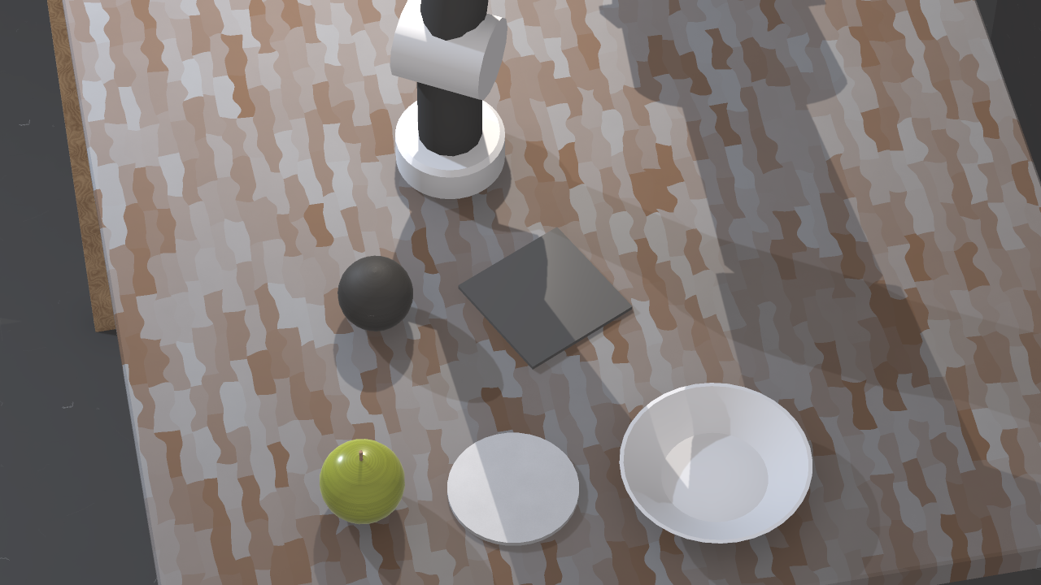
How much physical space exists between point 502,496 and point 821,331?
285 millimetres

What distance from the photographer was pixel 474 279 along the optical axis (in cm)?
283.7

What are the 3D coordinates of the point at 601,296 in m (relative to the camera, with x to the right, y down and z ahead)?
(0.061, 0.003, 2.829)

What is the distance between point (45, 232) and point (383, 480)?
116.3cm

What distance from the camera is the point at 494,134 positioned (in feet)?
9.452

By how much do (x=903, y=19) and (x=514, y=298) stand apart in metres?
0.421

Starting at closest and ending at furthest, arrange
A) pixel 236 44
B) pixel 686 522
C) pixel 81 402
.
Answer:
1. pixel 686 522
2. pixel 236 44
3. pixel 81 402

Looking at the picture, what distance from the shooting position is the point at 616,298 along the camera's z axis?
2.827m

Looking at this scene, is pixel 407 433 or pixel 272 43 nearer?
pixel 407 433

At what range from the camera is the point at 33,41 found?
12.807 ft

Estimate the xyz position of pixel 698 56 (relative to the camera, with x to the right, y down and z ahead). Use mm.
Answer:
(142, -188, 2975)

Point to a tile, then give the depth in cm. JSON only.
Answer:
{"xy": [545, 297], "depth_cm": 282.7}

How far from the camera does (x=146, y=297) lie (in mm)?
2829

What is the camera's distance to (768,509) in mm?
2708

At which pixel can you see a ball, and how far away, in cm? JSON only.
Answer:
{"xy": [375, 293], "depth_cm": 277.0}

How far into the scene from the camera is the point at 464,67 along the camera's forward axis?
276.8 centimetres

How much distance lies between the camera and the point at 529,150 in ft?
9.569

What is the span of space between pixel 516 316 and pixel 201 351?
0.781ft

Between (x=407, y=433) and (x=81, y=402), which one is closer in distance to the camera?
(x=407, y=433)
